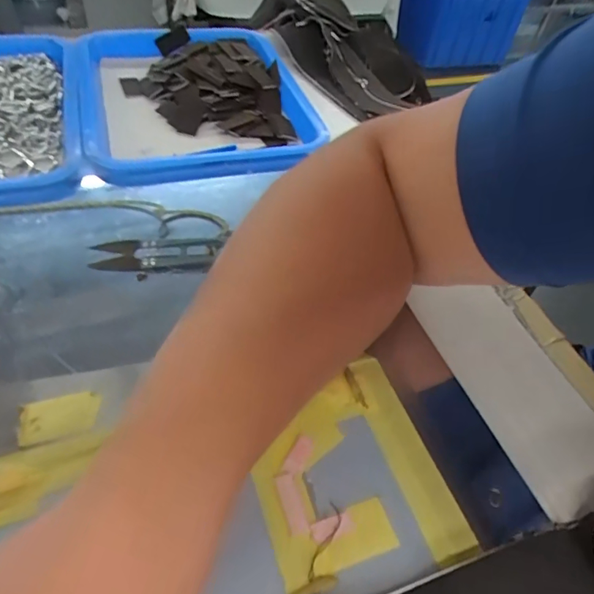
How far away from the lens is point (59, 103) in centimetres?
46.8

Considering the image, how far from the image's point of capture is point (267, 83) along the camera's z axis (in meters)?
0.528

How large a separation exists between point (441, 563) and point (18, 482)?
0.208 m

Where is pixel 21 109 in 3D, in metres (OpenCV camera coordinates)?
(-0.264, -0.179, 0.454)

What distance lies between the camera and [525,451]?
0.292 meters

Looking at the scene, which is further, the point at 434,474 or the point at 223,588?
the point at 434,474

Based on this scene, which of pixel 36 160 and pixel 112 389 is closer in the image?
pixel 112 389

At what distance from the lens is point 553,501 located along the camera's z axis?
27.4 cm

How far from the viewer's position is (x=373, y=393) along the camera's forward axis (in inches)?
11.18

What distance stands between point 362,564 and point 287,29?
2.070 feet

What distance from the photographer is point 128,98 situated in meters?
0.512

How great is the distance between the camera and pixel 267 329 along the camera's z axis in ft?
0.714

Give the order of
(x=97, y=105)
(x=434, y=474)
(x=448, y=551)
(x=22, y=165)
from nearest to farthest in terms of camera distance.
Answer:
(x=448, y=551)
(x=434, y=474)
(x=22, y=165)
(x=97, y=105)

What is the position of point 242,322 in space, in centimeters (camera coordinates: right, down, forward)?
(-2.5, 1.1, 21.3)

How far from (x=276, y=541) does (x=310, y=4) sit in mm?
651

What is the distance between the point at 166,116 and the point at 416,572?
1.479 ft

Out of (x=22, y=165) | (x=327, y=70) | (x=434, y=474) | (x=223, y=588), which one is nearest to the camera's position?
(x=223, y=588)

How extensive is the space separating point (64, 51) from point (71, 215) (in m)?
0.269

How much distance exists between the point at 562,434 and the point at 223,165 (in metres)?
0.333

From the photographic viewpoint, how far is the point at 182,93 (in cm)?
50.0

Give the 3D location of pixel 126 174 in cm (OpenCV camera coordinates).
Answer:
(-14.2, -10.3, 39.7)

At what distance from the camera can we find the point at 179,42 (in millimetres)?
575
